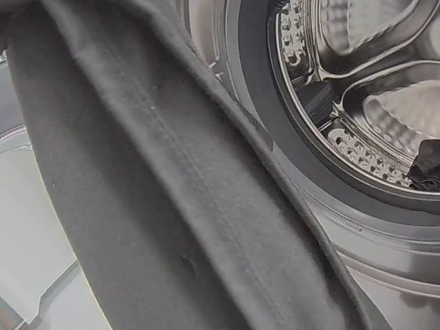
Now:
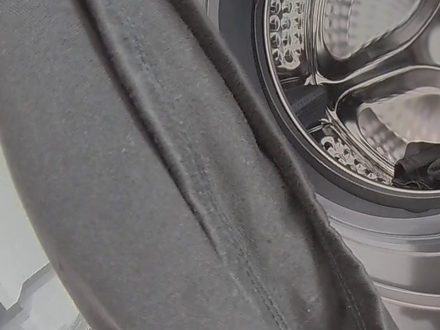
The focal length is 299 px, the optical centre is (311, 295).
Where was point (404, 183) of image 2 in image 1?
[420, 181]
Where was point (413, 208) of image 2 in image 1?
[432, 210]
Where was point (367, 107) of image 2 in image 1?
[373, 99]
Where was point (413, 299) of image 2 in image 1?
[438, 291]
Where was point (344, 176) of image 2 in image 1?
[364, 181]
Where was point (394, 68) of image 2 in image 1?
[397, 62]
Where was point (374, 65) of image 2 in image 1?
[377, 60]
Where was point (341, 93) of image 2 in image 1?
[346, 87]
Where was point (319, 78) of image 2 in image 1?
[322, 73]
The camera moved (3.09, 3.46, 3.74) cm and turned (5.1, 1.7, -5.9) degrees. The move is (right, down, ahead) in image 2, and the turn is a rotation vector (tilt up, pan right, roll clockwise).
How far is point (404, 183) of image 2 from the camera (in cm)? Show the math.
Match in image 1: (420, 181)
Lens distortion: too large to triangulate
Depth ≈ 33.3 cm
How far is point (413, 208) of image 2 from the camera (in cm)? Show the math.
Match in image 1: (432, 210)
Lens distortion: too large to triangulate
Depth ≈ 28.3 cm
